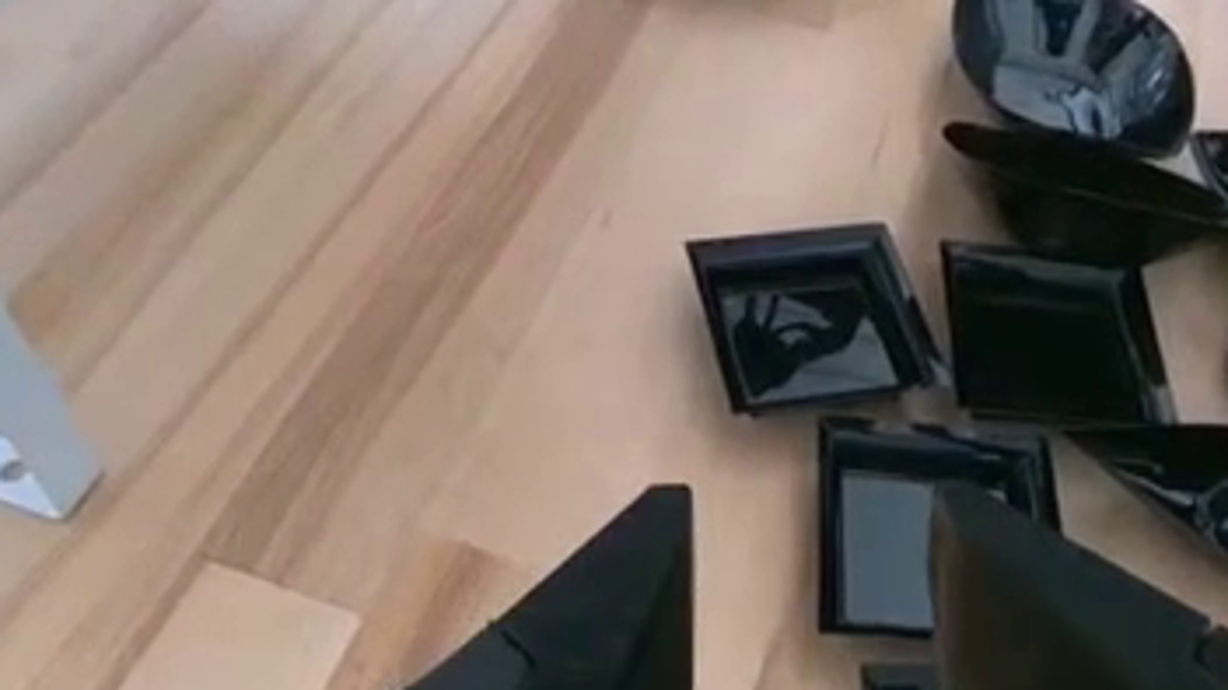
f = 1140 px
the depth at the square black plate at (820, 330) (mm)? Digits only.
326
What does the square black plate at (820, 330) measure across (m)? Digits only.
0.06
